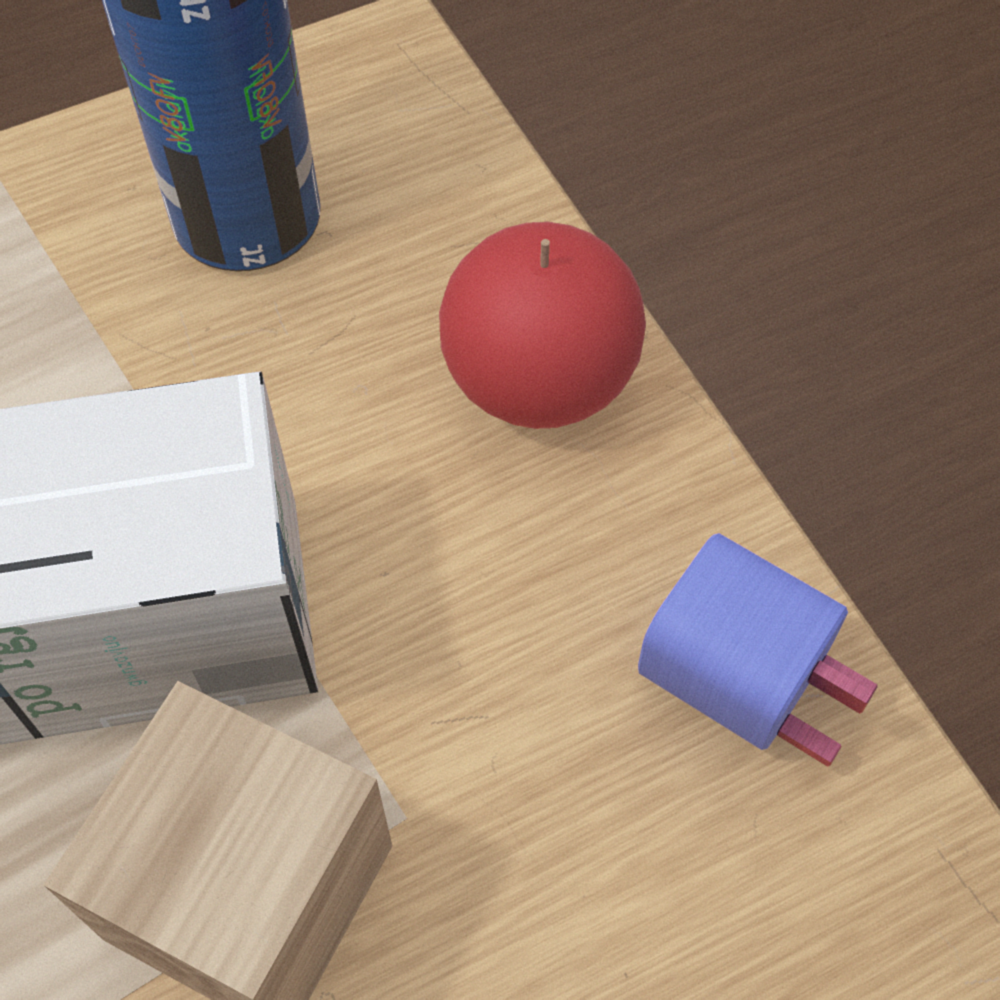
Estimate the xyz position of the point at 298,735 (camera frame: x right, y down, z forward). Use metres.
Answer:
(-0.058, 0.068, 0.408)

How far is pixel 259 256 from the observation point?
0.48 m

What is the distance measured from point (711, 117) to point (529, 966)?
1484 mm

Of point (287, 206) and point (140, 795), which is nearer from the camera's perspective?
point (140, 795)

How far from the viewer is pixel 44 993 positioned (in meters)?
0.37

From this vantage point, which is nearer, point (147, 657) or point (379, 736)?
point (147, 657)

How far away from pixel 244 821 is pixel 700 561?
143 mm

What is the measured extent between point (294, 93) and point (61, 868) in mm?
246

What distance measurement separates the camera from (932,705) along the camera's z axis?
1.33 m

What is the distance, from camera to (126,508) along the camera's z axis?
1.184ft

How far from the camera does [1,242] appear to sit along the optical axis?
50.0cm

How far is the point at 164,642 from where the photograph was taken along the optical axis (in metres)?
0.37

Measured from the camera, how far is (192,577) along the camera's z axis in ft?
1.15

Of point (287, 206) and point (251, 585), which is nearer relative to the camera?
point (251, 585)

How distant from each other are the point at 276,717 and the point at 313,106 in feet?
0.81

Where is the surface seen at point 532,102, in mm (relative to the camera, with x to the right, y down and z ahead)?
(40, -488, 1727)

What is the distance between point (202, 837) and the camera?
0.34 m
